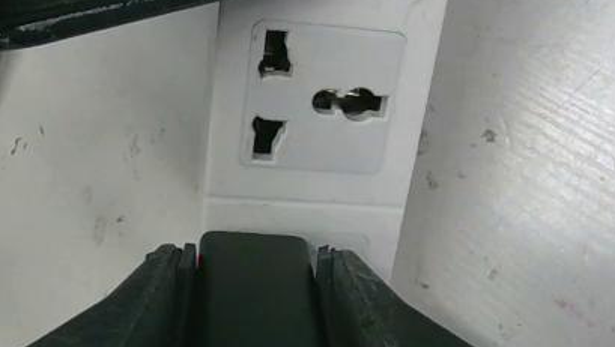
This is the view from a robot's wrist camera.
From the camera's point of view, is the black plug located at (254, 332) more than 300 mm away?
no
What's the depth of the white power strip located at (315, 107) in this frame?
Estimated at 14.4 cm.
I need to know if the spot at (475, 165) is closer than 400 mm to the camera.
yes
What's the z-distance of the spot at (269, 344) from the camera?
It's roughly 11.7 cm from the lens.
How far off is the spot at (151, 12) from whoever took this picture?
Estimated at 11.8 cm.
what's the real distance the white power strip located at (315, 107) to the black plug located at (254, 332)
They're about 5.2 cm apart.
